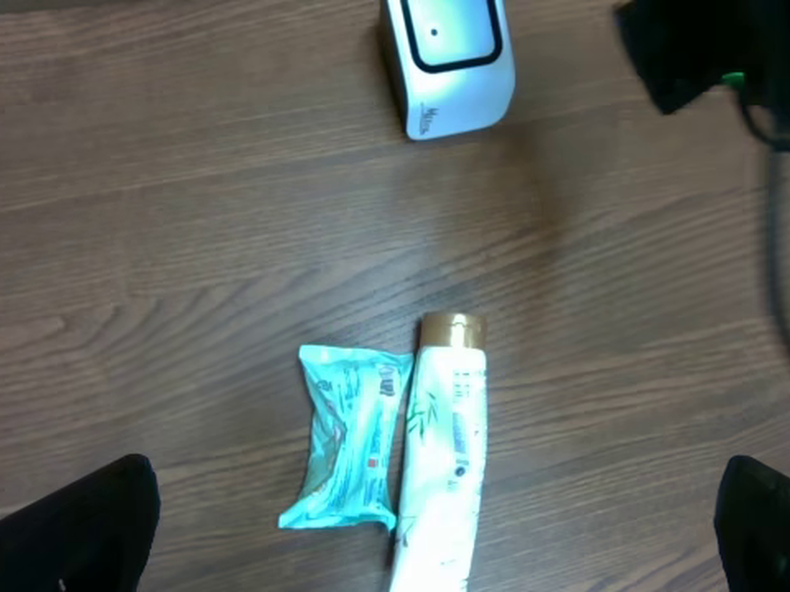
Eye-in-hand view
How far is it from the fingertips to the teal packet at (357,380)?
29.0 cm

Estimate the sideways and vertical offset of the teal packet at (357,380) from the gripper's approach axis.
left: 5.0 cm; down: 14.8 cm

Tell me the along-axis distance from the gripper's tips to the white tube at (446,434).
21.7 cm

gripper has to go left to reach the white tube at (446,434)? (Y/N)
N

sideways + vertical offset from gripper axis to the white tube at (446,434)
right: 1.2 cm; down: 17.3 cm

